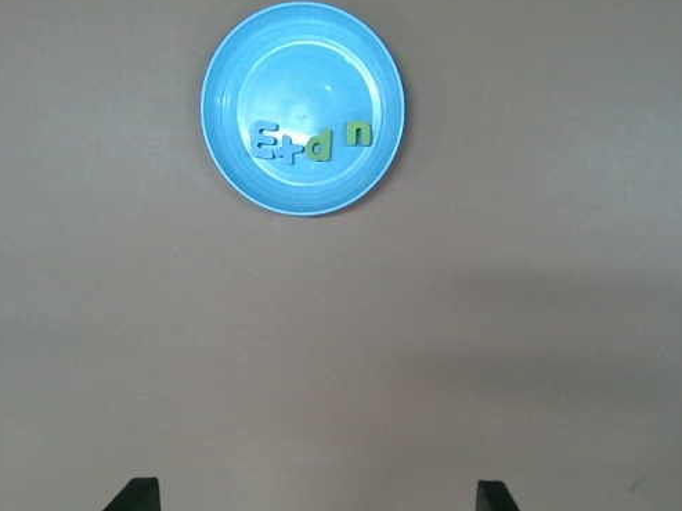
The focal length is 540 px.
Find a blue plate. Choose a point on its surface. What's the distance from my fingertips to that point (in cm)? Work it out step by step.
Where the fingertips would meet: pixel (318, 510), depth ~ 16.4 cm
Blue plate: pixel (302, 101), depth ~ 53.9 cm
Ahead = object depth - fingertip depth = 53.9 - 16.4 = 37.5 cm
Right of the fingertips ~ -3.9 cm
Down from the fingertips ~ -26.9 cm
Straight-line distance = sqrt(ahead**2 + right**2 + down**2) = sqrt(37.5**2 + (-3.9)**2 + (-26.9)**2) = 46.3 cm
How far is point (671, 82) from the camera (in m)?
0.526
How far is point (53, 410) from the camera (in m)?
0.616
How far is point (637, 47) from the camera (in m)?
0.521
